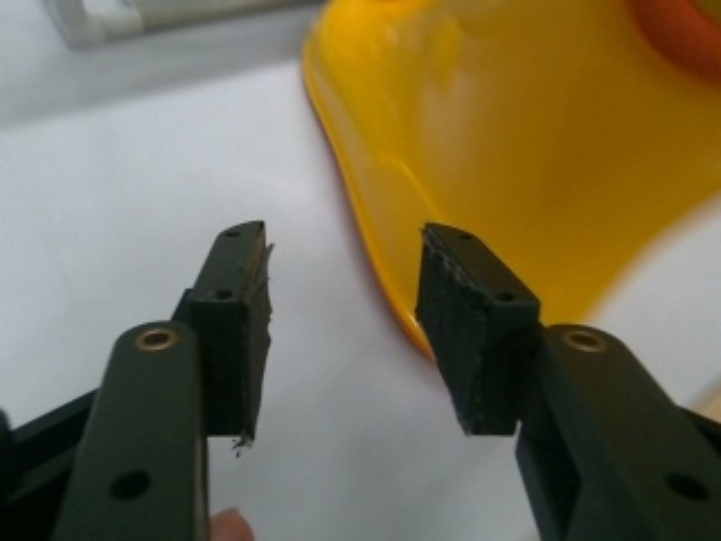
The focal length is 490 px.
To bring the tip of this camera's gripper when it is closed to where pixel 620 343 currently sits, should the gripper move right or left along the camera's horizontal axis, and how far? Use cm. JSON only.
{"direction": "right", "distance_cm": 4.5}

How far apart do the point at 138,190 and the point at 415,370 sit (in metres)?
0.119

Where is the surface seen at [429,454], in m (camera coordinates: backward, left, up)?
(-0.147, -0.020, -0.054)

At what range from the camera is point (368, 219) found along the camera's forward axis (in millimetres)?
184

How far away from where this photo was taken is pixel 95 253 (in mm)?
157

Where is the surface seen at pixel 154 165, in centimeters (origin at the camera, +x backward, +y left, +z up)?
(-18.4, 8.0, 4.1)

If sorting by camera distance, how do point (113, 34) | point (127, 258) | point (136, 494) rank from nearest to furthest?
1. point (136, 494)
2. point (127, 258)
3. point (113, 34)

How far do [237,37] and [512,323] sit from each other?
0.220 m

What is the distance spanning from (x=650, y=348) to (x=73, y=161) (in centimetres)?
22.6

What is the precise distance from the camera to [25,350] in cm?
13.4

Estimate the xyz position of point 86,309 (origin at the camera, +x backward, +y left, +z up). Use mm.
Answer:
(-146, 86, -12)

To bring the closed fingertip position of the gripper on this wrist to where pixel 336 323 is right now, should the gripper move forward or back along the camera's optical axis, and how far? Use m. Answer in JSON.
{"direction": "forward", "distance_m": 0.056}

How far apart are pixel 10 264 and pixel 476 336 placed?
0.147m

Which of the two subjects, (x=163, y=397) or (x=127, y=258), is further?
(x=127, y=258)

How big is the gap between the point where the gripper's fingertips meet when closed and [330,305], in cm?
6.2

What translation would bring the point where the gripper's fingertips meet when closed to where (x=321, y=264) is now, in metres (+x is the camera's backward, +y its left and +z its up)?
(-0.068, 0.009, -0.003)

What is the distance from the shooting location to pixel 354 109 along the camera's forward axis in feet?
0.684

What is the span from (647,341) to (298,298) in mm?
130

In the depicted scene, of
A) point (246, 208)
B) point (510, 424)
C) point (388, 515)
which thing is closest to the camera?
point (510, 424)

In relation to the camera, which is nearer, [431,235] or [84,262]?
[431,235]

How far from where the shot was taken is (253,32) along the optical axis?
24.6 cm

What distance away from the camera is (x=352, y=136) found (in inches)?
8.03

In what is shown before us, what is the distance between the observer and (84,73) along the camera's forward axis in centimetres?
20.4

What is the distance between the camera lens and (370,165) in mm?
199

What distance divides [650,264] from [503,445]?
11.0cm

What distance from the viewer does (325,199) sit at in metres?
0.193

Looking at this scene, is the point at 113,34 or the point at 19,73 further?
the point at 113,34
